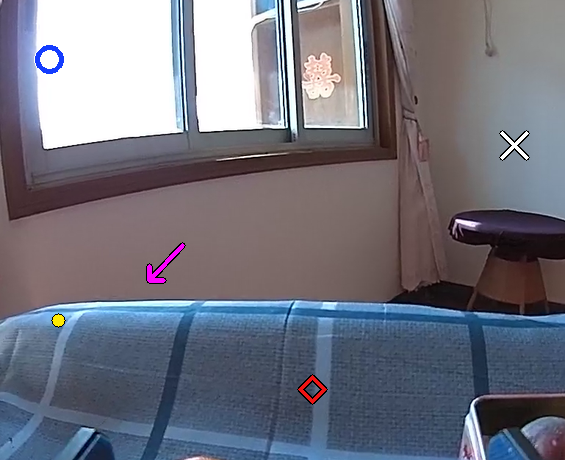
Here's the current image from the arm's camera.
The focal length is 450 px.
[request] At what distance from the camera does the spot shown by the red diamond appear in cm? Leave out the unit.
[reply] 28
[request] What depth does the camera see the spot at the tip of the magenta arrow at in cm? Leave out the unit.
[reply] 129
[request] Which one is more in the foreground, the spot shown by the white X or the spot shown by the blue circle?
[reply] spot shown by the blue circle
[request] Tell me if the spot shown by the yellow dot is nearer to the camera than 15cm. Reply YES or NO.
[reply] NO.
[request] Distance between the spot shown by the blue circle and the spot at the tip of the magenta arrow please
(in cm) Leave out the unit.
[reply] 71
